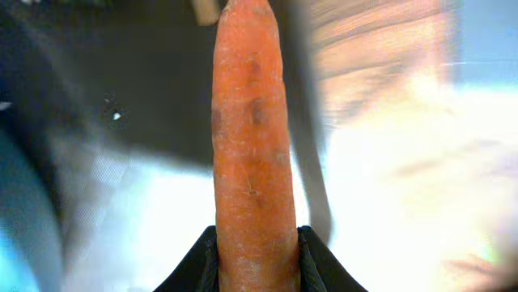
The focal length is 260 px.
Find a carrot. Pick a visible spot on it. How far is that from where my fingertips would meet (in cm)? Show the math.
Where the fingertips would meet: pixel (258, 239), depth ≈ 9.5 cm
Carrot: pixel (256, 226), depth ≈ 7.4 cm
Forward = object depth - fingertip depth = 7.4 - 9.5 = -2.1 cm
Right of the fingertips ≈ 0.0 cm
Down from the fingertips ≈ -1.1 cm
Distance = sqrt(forward^2 + right^2 + down^2) = sqrt((-2.1)^2 + 0.0^2 + (-1.1)^2) = 2.4 cm
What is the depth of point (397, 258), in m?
0.169
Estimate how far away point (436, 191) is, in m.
0.156
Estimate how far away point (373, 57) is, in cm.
12.2
